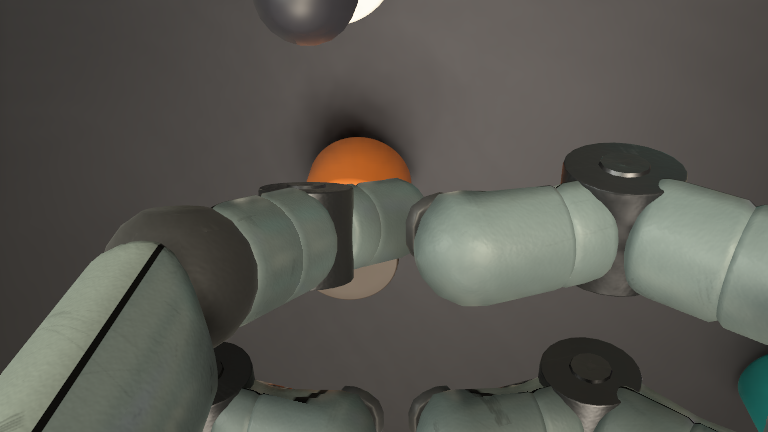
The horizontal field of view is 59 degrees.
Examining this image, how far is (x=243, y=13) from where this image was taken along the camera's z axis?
437 mm

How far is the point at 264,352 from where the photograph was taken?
1.926 feet

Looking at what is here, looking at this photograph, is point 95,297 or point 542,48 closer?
point 95,297

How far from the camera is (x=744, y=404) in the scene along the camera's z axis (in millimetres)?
562

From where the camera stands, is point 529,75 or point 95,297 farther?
point 529,75

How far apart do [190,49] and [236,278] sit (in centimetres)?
40.4

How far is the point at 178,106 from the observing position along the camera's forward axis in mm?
473

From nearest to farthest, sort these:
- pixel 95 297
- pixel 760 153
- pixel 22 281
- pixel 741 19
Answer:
pixel 95 297
pixel 741 19
pixel 760 153
pixel 22 281

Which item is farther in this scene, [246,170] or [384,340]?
[384,340]

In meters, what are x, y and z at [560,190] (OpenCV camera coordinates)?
(0.023, -0.003, 0.089)

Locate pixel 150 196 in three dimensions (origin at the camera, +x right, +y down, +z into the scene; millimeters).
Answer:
(-176, -15, 513)

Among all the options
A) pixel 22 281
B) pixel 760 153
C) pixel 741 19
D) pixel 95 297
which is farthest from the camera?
pixel 22 281

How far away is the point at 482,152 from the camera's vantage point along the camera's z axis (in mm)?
477

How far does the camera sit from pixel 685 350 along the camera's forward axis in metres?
0.558

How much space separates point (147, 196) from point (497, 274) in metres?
0.471

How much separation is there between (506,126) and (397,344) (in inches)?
8.39

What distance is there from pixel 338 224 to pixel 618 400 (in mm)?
52

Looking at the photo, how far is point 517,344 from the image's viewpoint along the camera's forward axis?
56.5 centimetres

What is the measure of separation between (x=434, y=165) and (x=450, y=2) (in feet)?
0.374

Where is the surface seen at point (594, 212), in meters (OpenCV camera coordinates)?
(0.027, 0.000, 0.087)

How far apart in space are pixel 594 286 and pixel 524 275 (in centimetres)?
1.4

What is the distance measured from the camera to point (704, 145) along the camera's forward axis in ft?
1.524

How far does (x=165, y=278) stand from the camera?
0.071 metres
